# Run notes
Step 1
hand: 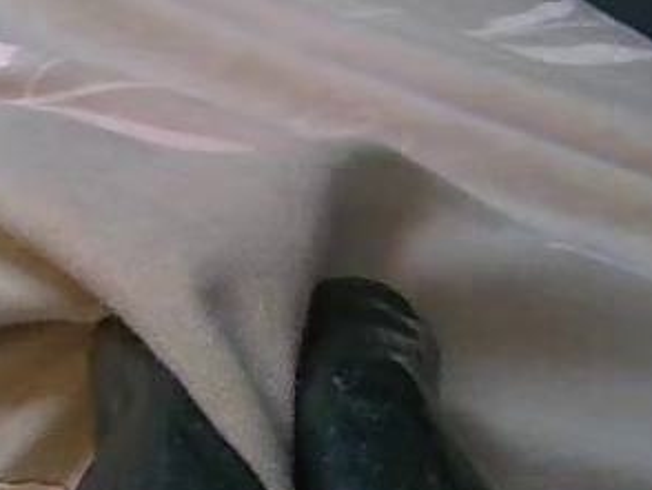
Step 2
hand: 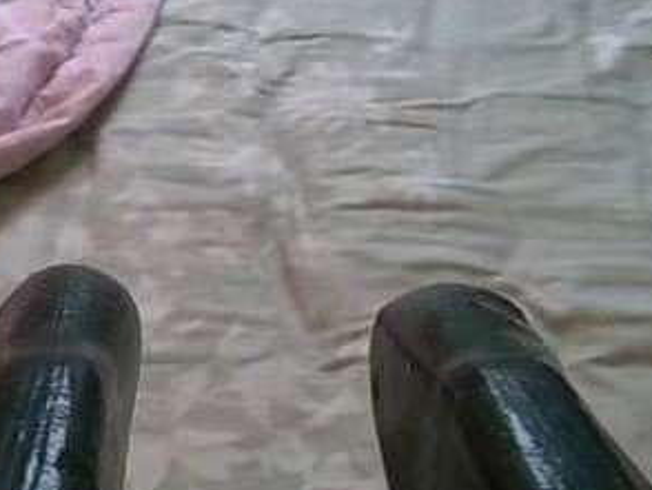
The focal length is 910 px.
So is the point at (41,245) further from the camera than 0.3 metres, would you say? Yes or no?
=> yes
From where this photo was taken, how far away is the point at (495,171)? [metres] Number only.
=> 0.656
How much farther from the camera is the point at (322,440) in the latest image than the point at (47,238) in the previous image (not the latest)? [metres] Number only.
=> 0.376
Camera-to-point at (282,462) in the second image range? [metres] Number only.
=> 0.450
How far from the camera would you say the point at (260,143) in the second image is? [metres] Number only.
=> 0.639
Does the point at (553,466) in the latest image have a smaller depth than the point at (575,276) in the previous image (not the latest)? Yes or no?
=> yes
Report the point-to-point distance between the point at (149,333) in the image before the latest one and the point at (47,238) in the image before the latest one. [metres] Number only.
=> 0.024
